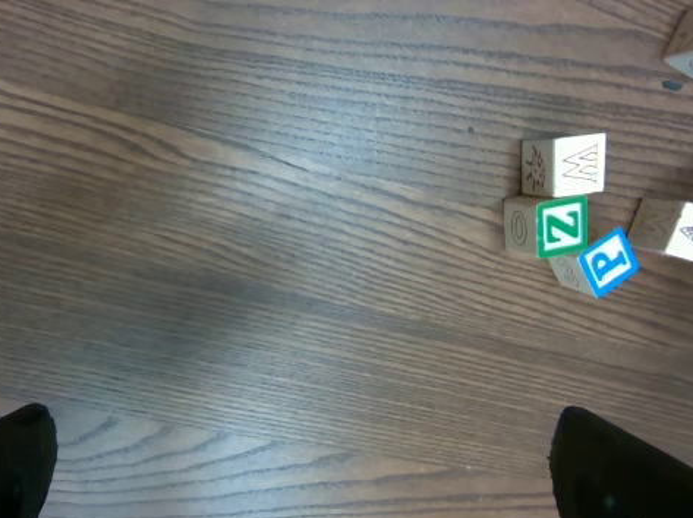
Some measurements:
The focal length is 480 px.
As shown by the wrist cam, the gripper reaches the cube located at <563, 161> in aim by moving up.
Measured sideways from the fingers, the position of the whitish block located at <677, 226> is 8.4 inches right.
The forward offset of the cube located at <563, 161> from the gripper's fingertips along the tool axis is 6.7 inches.
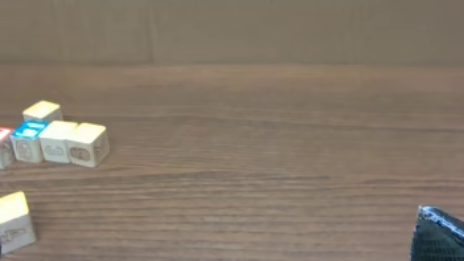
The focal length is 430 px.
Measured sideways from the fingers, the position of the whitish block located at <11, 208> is 6.0 inches left.
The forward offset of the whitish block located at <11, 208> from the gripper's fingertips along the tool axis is 7.4 inches.
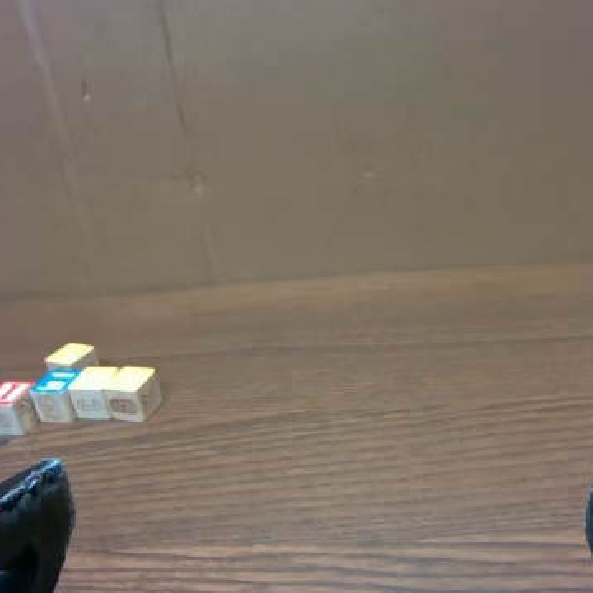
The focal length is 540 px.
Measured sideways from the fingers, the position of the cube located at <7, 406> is 9.7 inches left.
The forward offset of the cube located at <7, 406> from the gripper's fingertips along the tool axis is 10.2 inches.
